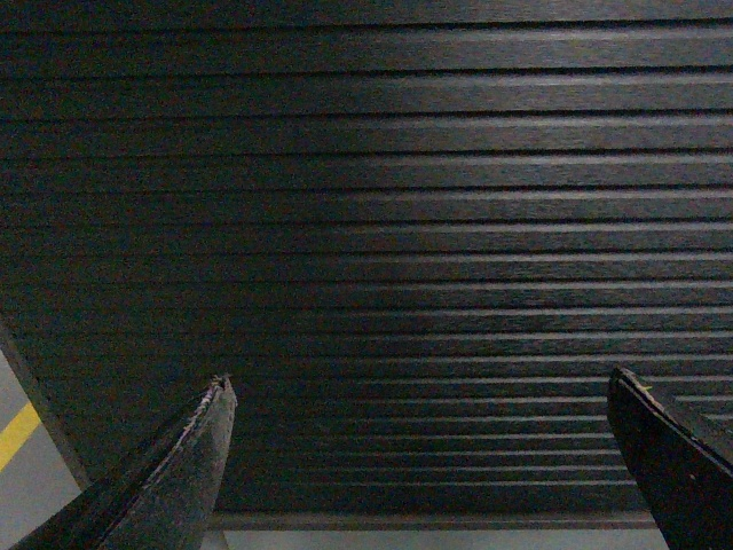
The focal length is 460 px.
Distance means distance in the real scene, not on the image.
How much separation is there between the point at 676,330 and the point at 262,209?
1.010 feet

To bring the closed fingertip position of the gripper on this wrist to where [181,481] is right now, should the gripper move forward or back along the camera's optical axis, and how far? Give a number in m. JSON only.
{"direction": "back", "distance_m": 0.028}

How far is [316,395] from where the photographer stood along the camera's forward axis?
0.366 meters

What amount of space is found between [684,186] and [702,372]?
0.160m

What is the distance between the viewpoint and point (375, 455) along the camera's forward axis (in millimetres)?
401

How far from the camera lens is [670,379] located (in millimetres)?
361

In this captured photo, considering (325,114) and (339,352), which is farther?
(339,352)

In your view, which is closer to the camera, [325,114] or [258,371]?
[325,114]

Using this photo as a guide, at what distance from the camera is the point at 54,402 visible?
0.365 meters

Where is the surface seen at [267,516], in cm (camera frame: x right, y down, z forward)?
(-10.6, 22.3, 43.9)

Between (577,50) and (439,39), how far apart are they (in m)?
0.076

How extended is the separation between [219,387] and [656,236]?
309 mm

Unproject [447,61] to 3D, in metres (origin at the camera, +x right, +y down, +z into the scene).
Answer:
(0.038, -0.122, 0.251)

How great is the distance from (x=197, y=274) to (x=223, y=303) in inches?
1.07

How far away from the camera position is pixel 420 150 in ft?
0.911

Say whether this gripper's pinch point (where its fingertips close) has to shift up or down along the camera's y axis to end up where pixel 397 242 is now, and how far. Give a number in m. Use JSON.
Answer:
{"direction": "up", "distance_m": 0.050}

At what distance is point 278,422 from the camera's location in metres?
0.381

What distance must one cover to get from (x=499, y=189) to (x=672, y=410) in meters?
0.227

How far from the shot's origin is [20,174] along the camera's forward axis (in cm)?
28.4

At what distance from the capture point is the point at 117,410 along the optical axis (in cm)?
36.7

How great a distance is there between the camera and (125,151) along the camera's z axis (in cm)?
27.6

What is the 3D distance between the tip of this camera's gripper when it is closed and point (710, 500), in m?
0.053

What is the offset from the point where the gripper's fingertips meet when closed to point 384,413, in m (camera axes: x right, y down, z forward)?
(-0.004, 0.082, 0.274)

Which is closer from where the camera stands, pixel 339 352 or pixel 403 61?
pixel 403 61

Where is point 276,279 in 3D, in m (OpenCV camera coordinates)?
(-0.070, -0.004, 0.318)
